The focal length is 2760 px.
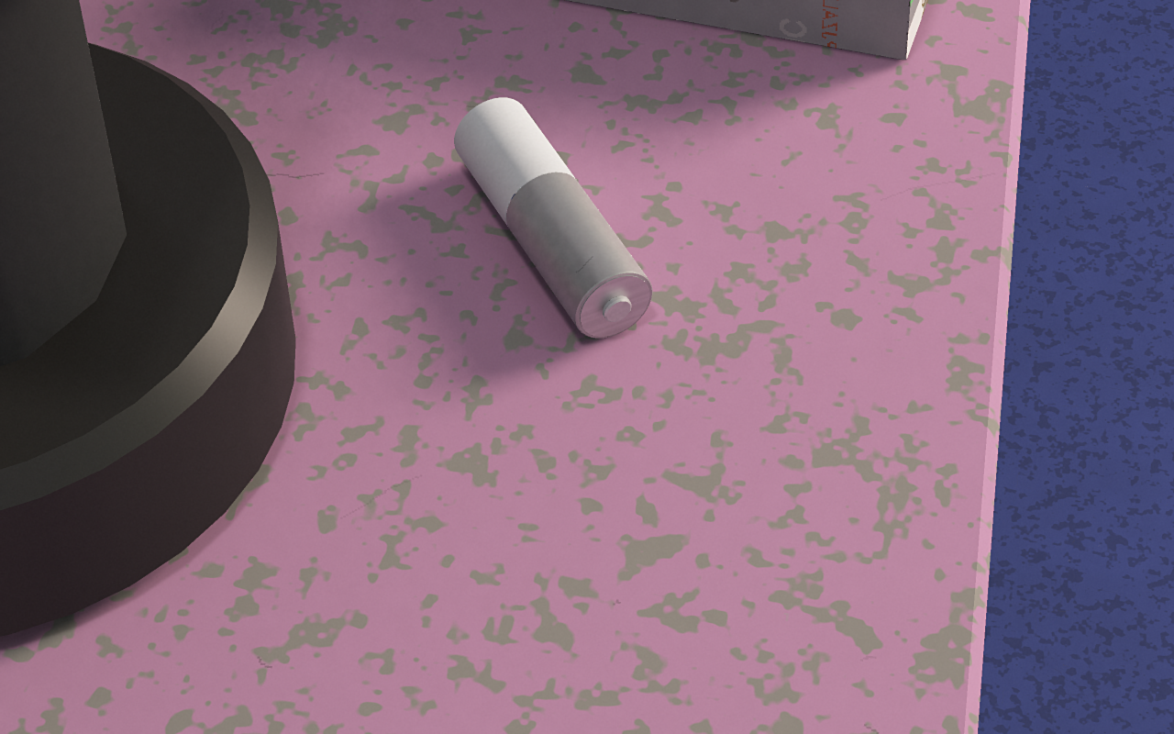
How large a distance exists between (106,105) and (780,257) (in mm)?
117

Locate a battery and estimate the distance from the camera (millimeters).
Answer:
[553,218], 462 millimeters

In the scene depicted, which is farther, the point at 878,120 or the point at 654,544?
the point at 878,120

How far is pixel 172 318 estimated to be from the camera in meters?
0.419

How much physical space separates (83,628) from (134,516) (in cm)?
2.2

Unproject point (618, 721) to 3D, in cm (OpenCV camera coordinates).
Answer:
(0.5, 5.2, 40.7)

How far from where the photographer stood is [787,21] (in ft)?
1.674

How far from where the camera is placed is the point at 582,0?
522 mm

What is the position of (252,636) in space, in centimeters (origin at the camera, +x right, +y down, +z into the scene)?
(-5.1, 4.1, 42.0)

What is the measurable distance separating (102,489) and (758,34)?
171 mm

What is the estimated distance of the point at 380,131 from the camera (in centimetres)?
50.0

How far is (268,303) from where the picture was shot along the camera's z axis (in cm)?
42.9

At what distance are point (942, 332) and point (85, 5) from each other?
181mm

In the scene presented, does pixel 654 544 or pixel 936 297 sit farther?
pixel 936 297

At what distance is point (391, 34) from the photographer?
519 mm

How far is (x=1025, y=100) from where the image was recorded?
1797 millimetres

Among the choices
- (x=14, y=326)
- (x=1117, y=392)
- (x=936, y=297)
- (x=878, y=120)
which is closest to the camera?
(x=14, y=326)

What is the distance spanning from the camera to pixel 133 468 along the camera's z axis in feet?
1.339
